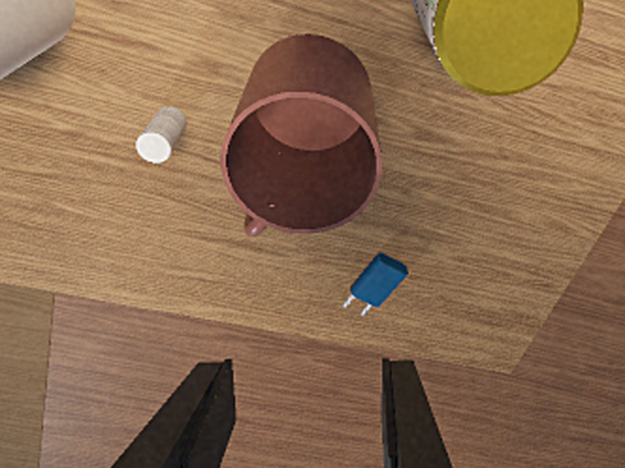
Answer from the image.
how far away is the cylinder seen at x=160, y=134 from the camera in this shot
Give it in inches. Around 14.4 inches.
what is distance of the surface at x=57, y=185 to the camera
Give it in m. About 0.444 meters.
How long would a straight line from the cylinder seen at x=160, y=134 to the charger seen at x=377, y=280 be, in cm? It's about 21.3 centimeters.
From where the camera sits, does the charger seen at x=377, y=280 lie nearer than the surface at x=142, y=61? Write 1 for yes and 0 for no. 0
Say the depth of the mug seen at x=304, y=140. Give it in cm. That's 40.7 centimeters.
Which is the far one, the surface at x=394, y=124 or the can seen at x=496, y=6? Farther: the surface at x=394, y=124
